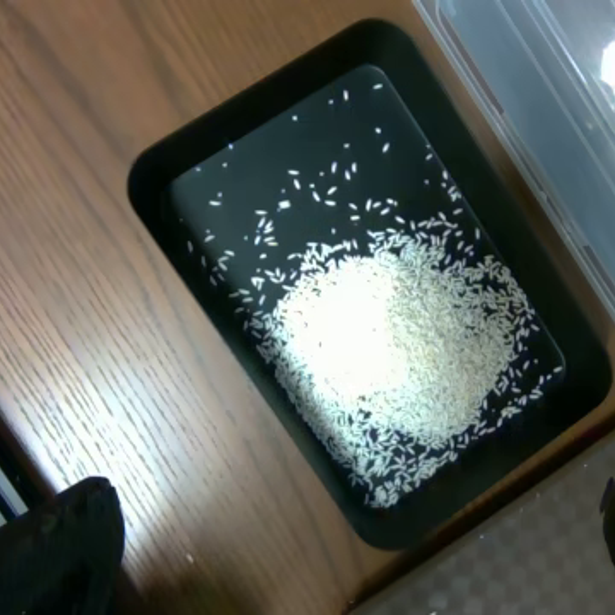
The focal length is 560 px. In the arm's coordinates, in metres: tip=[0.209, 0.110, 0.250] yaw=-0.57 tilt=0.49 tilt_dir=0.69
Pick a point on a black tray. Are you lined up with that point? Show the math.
Black tray: pixel (373, 50)
Where the gripper would land: (291, 366)
Offset right in the image ≈ 0.047 m
Offset up in the image ≈ 0.199 m
Image right, in the arm's axes = (cos(yaw), sin(yaw)) = (cos(-0.57), sin(-0.57)) = (0.842, -0.540)
Image up, in the arm's axes = (-sin(yaw), cos(yaw)) = (0.540, 0.842)
Move = offset right * image right + offset up * image up = 0.047 * (0.842, -0.540) + 0.199 * (0.540, 0.842) = (0.147, 0.142) m
Goal = tip + move = (0.209, 0.110) + (0.147, 0.142) = (0.356, 0.252) m
Length of the move = sqrt(0.147^2 + 0.142^2) = 0.204 m
Lined up (within 0.02 m)? 0.204 >= 0.02, so no
